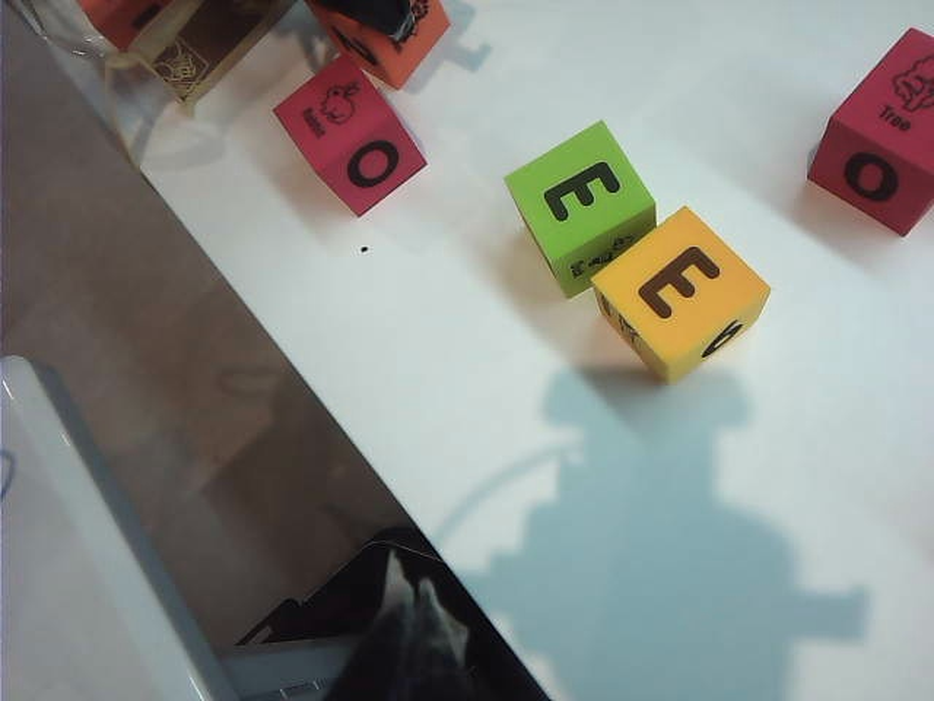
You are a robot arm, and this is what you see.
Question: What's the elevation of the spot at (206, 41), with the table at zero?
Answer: Roughly 2.5 cm.

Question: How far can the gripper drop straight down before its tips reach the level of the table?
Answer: Roughly 22.0 cm.

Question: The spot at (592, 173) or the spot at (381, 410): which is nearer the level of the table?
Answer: The spot at (381, 410).

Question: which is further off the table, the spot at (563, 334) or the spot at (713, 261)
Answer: The spot at (713, 261).

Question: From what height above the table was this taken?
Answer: Roughly 31.6 cm.

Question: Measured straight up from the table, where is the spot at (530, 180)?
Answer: Roughly 4.9 cm.

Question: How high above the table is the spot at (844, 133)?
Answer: Roughly 4.4 cm.

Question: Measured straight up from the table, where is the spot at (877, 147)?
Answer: Roughly 4.6 cm.

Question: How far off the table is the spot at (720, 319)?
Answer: Roughly 4.9 cm.

